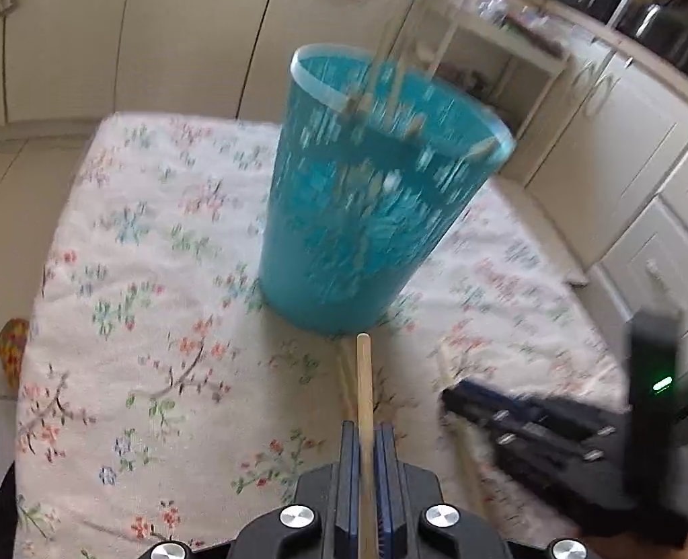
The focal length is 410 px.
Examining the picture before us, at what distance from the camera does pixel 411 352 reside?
297 millimetres

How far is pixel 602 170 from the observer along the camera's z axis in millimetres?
832

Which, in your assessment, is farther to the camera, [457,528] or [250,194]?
[250,194]

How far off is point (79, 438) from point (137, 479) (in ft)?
0.131

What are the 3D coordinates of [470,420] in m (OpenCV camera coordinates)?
(0.081, 0.089, 0.244)

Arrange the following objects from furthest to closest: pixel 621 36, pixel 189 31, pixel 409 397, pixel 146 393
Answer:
pixel 189 31
pixel 621 36
pixel 409 397
pixel 146 393

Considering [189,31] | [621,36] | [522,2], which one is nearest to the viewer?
[621,36]

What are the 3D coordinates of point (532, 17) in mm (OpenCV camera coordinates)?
(491, -728, 871)

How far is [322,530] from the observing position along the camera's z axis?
0.071 metres

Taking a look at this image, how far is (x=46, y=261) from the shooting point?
0.246 m

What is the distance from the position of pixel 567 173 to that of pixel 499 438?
95.4 centimetres

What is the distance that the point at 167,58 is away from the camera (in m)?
0.930

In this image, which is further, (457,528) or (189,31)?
(189,31)

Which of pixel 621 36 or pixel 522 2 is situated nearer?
pixel 621 36

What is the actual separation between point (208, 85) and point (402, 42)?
55.0 cm

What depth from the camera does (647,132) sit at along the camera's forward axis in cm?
70.1

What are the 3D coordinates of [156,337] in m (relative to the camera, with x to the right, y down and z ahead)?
(-0.117, 0.033, 0.237)

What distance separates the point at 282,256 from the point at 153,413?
0.394 feet

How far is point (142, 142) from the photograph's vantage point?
0.362 meters

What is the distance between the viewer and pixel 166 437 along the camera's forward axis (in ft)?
0.643

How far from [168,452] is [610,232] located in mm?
965

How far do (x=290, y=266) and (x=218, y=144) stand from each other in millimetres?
223

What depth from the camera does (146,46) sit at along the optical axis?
884 mm
